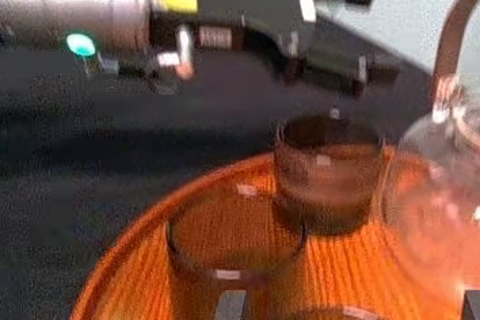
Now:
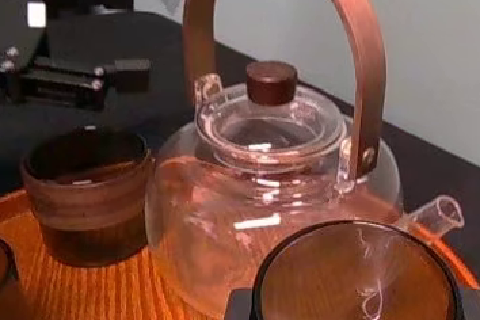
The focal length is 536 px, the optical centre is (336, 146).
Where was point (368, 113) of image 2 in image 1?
out of view
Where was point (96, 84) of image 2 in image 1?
[363, 76]
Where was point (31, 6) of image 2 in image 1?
out of view
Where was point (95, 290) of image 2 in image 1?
[328, 257]
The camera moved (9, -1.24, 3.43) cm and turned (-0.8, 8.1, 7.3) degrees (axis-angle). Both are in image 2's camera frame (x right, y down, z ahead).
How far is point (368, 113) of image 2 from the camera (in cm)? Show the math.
Match in image 1: out of view, so can't triangulate
Estimated depth ≈ 23.4 cm
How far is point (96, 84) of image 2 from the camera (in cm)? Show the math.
Match in image 1: (363, 76)
Lens distortion: small
With the camera's turn undone = (363, 76) rotated by (0.8, -8.1, -7.3) degrees = (278, 70)
Shift in x = 278 − 96 = 182 px
Pixels from centre = 278 − 336 = -58 px
Depth = (focal length × move right − pixels from centre × move ahead) ÷ shift = (536 × 9 − (-58) × 3.43) ÷ 182 = (4824 − (-198.94)) ÷ 182 = 5022.94 ÷ 182 = 27.6 cm
